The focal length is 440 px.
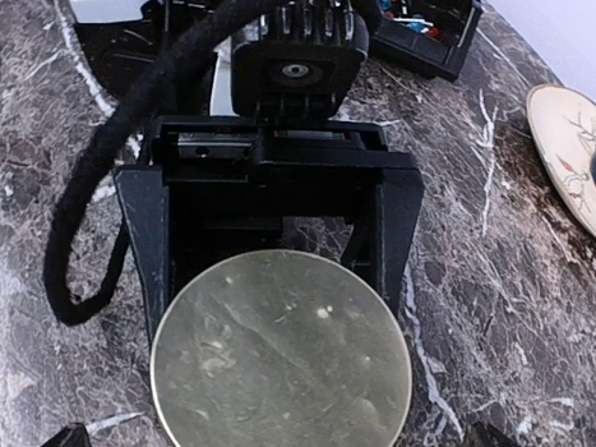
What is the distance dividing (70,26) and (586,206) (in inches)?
18.11

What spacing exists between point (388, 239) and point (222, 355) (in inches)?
3.14

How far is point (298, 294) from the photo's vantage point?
14.2 cm

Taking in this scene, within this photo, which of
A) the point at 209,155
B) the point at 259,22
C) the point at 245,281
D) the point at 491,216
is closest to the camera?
the point at 259,22

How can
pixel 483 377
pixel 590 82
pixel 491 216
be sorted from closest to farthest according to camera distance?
pixel 483 377
pixel 491 216
pixel 590 82

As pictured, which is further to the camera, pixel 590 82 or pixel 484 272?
pixel 590 82

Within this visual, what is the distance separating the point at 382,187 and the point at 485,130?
9.01 inches

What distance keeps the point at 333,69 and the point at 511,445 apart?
0.337 ft

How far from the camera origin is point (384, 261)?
0.167 m

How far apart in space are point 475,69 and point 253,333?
1.251 ft

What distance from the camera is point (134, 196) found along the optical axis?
6.08 inches

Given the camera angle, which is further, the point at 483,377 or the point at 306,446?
the point at 483,377

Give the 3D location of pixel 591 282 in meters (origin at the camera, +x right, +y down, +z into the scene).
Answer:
(0.238, 0.046, 0.298)

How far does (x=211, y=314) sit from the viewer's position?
0.132 metres

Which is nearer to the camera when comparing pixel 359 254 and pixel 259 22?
pixel 259 22

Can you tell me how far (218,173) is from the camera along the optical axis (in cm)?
18.3

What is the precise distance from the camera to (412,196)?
0.175 m

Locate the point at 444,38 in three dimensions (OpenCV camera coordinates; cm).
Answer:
(13.7, -17.1, 36.8)

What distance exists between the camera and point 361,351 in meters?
0.133

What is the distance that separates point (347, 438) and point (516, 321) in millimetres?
195

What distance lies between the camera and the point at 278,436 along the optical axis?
0.372 ft

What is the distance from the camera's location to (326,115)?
0.140m

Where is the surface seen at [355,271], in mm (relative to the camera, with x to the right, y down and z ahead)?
(27, 22, 201)
